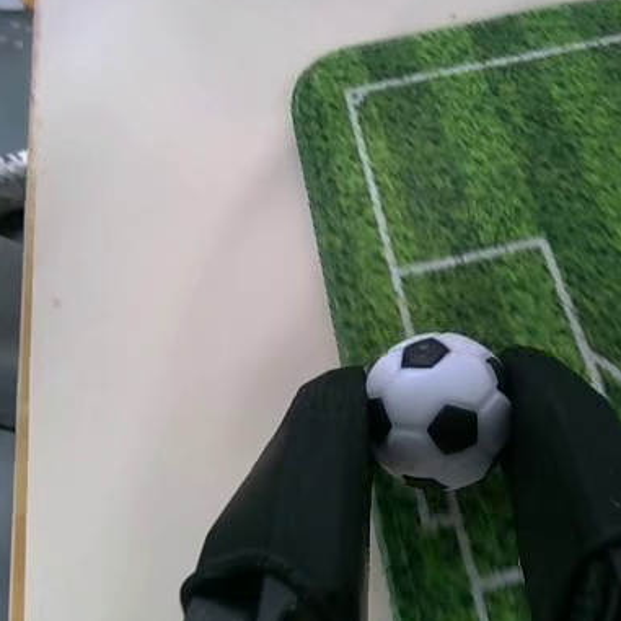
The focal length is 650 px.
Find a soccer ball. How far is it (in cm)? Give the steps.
Position in the image: (437, 409)
Opposite edges: (431, 333), (449, 491)
Span in pixels = √((449 − 431)² + (491 − 333)²) = 159 px
Physical span ≈ 2.2 cm
Depth = focal length × physical span ÷ span in pixels = 650 × 2.2 ÷ 159 = 9.0 cm
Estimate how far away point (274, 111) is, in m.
0.140
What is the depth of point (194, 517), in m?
0.109
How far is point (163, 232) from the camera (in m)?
0.131
